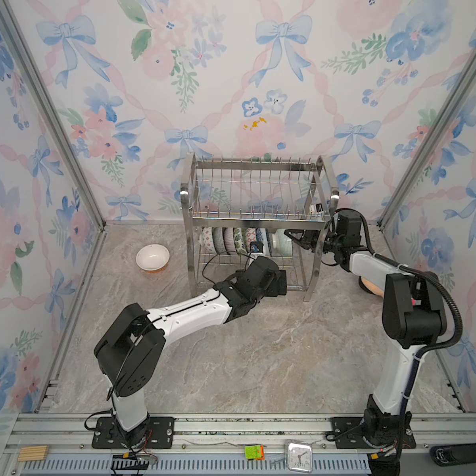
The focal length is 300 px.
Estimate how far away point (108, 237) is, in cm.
120.5
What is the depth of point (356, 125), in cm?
95.8
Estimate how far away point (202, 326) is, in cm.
57.2
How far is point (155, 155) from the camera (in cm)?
103.8
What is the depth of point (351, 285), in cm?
104.6
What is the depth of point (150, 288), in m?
1.036
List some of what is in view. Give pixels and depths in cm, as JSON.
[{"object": "white orange bowl", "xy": [154, 258], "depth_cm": 108.4}, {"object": "green white patterned bowl", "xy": [208, 246], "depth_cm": 102.5}, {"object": "green leaf pattern bowl", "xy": [238, 237], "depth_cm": 101.9}, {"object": "pink purple glass bowl", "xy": [230, 247], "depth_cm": 102.5}, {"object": "dark blue flower bowl", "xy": [219, 240], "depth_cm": 102.2}]
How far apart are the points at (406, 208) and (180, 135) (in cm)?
88.2
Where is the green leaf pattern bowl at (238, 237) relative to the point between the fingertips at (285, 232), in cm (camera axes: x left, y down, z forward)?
14.7, 1.2, 6.8
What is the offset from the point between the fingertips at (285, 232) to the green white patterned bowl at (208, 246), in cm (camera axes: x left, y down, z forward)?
25.3, 4.4, 7.4
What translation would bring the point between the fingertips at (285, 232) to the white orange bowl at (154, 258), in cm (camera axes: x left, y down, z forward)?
45.1, 8.8, 13.3
